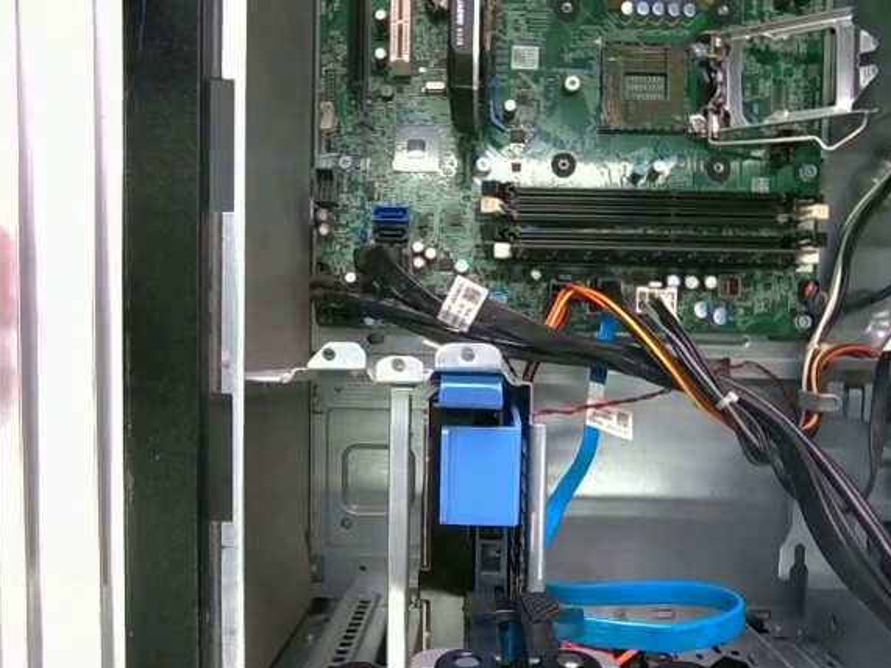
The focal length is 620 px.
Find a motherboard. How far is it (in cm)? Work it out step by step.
Pixel: (531, 147)
Endpoints: (318, 153), (822, 170)
Size in the image = √((822 - 318)² + (170 - 153)²) = 504 px
Actual size ≈ 24.3 cm
Depth = focal length · actual size / size in the image = 620 · 24.3 / 504 = 29.9 cm
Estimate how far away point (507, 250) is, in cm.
28.2
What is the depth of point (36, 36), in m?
0.319
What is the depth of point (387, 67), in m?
0.296
